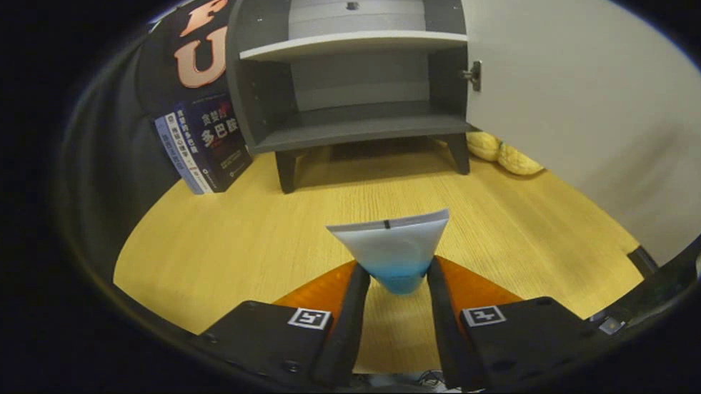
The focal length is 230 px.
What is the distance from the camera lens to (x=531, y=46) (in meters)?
0.17

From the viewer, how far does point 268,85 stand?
479 millimetres

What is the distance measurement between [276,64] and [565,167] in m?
0.66

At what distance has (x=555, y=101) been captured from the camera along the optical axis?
0.18 m

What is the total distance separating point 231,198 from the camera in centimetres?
50.6

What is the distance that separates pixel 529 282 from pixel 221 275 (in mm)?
457

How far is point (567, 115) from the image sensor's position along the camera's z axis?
165 mm

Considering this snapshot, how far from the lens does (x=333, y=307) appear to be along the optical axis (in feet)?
0.31

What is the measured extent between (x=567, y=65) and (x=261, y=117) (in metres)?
0.55

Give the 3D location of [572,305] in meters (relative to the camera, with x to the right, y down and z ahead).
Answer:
(0.273, 0.176, 0.165)

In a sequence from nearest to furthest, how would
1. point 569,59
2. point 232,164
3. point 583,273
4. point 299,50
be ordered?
point 569,59 < point 583,273 < point 299,50 < point 232,164

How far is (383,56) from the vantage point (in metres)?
0.59

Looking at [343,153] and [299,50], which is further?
[343,153]

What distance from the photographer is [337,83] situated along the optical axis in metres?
0.66

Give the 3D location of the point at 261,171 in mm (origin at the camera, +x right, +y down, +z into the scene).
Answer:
(-243, -74, 598)

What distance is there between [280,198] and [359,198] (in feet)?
0.55

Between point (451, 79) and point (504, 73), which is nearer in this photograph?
point (504, 73)
